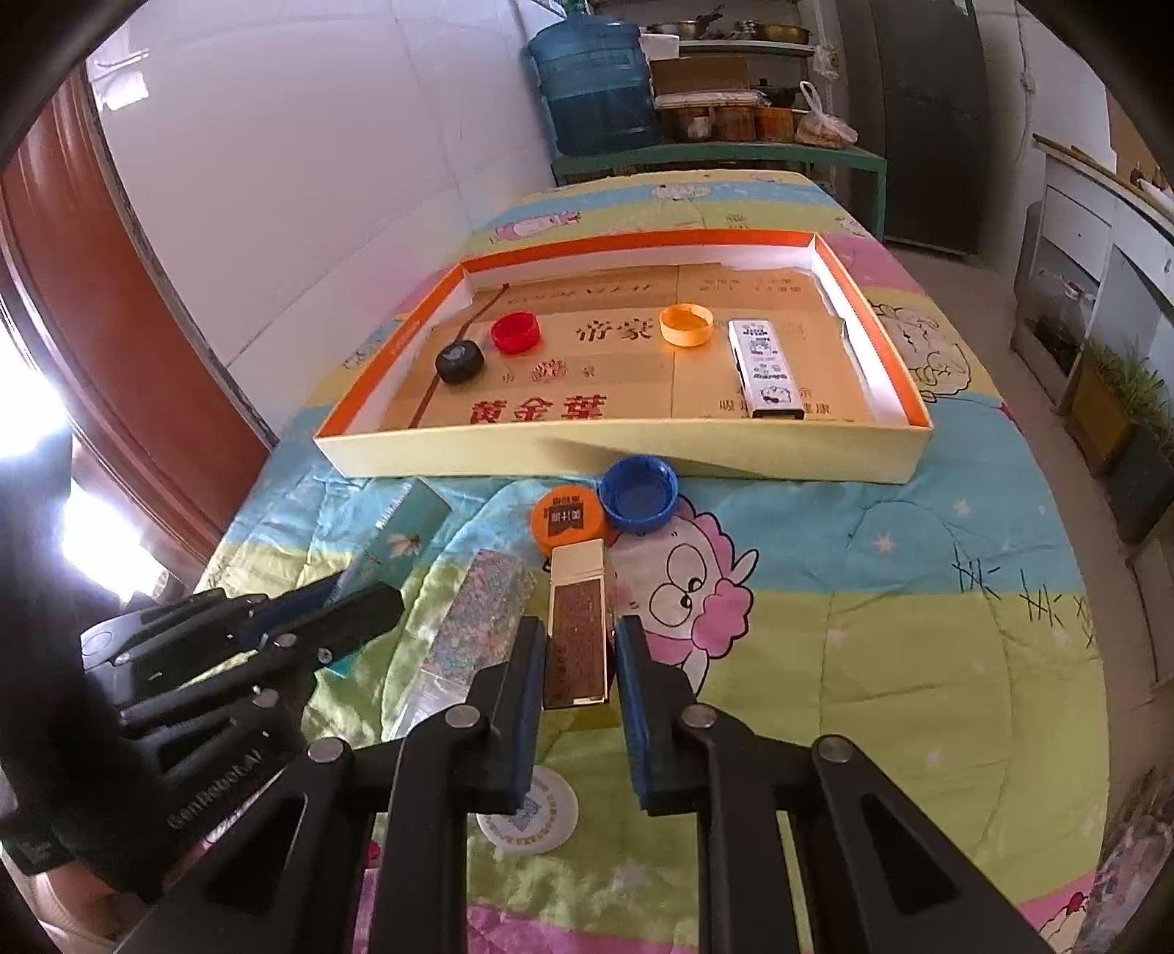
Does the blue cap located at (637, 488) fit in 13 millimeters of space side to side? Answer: No.
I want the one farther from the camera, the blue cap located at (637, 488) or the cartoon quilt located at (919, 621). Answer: The blue cap.
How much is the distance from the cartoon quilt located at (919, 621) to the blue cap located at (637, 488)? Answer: 124 millimeters.
